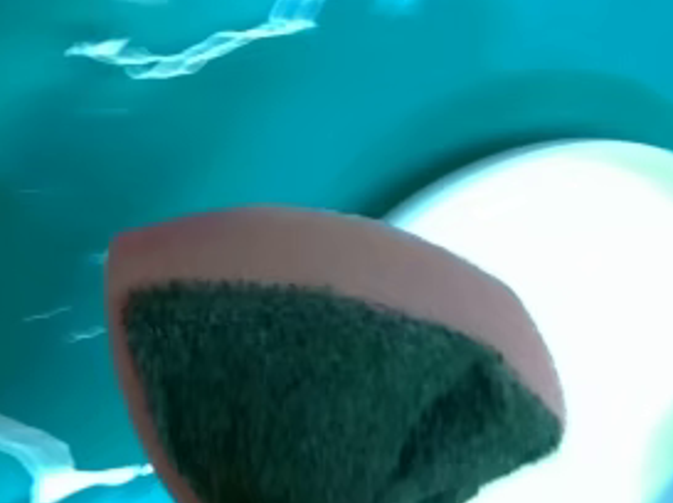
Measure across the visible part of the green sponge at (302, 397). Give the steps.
Actual size ≈ 2.9 cm
Opposite edges: (183, 475), (421, 320)
Apparent size = sqrt((421 - 183)^2 + (475 - 320)^2) = 284 px
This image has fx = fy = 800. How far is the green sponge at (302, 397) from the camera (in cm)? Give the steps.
Distance = focal length * actual size / apparent size = 800 * 2.9 / 284 = 8.2 cm
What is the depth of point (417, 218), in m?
0.239
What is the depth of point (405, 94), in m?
0.228
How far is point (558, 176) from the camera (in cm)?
24.9
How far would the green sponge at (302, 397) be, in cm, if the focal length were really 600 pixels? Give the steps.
Distance = focal length * actual size / apparent size = 600 * 2.9 / 284 = 6.1 cm
